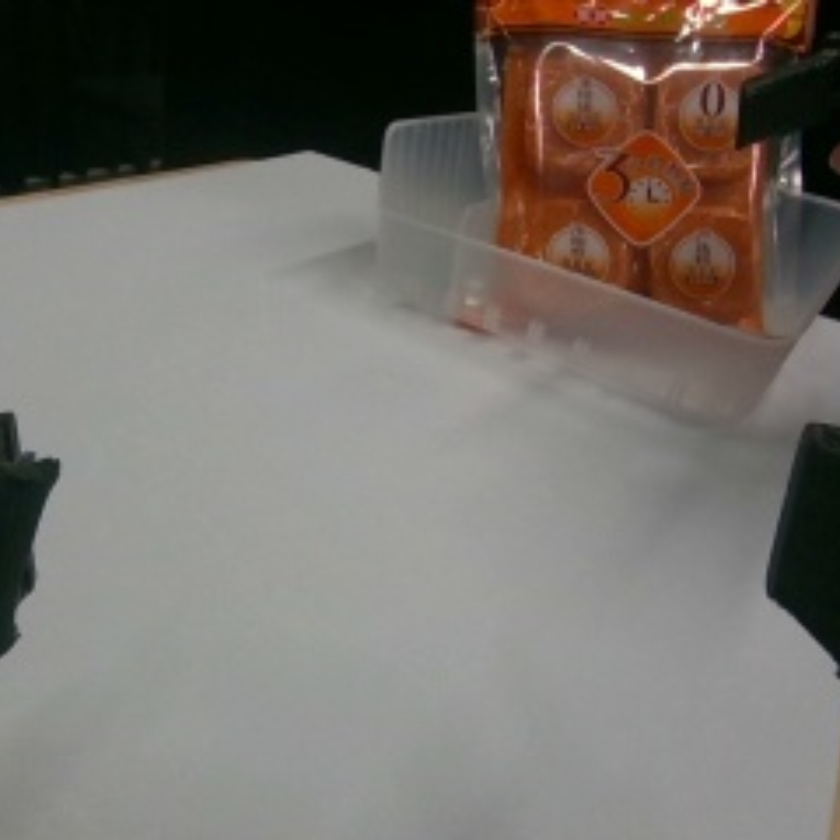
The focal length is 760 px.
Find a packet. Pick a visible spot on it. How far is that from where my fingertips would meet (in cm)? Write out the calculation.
Where the fingertips would meet: pixel (397, 434), depth ≈ 11.2 cm
Packet: pixel (631, 187), depth ≈ 39.4 cm
Forward = object depth - fingertip depth = 39.4 - 11.2 = 28.2 cm
Right of the fingertips ≈ 14.7 cm
Down from the fingertips ≈ -12.4 cm
Total distance = sqrt(forward^2 + right^2 + down^2) = sqrt(28.2^2 + 14.7^2 + (-12.4)^2) = 34.1 cm
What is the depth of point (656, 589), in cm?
26.4
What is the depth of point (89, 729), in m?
0.189
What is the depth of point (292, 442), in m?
0.310
